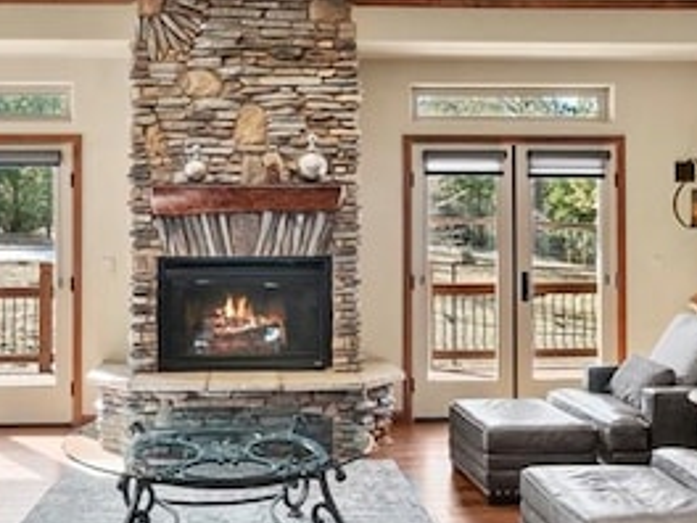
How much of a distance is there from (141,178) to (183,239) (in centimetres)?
49

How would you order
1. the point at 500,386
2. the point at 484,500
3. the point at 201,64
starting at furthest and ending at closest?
the point at 500,386, the point at 201,64, the point at 484,500

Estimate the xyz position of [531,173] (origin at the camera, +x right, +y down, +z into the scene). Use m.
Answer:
(1.37, -0.67, 6.65)

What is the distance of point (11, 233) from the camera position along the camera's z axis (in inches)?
239

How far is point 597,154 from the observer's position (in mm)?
6731

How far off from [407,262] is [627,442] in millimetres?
2503

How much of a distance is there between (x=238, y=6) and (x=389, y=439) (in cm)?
306

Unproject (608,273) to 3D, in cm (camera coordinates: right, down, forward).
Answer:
(197, 9, 675)

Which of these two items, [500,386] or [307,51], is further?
[500,386]

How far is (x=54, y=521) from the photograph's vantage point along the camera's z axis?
3.89 metres

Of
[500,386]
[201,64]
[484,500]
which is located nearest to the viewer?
[484,500]

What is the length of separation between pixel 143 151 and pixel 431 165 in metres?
2.22

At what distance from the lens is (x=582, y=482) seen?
324 cm

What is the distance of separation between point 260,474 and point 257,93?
10.2ft

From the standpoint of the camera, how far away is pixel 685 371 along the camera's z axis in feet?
15.3

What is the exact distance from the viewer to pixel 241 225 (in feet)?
18.5

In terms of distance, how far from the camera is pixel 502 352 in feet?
21.8

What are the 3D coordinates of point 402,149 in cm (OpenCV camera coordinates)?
(39, -85, 648)

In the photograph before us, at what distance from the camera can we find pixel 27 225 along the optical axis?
6077mm

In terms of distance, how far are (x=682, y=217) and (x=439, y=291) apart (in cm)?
194

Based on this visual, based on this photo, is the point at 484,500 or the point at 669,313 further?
the point at 669,313

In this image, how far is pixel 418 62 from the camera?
21.2ft
